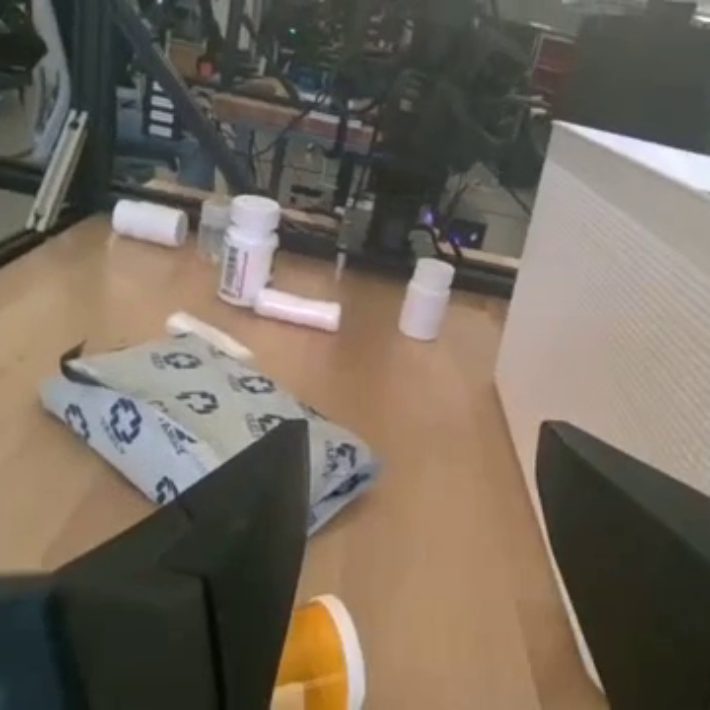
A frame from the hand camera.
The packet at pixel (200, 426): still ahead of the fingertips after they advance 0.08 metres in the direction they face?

yes

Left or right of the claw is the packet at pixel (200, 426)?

That's left.

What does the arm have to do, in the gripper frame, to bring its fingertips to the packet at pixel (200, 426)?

It's 0.091 metres left, 0.098 metres down and 0.206 metres forward.

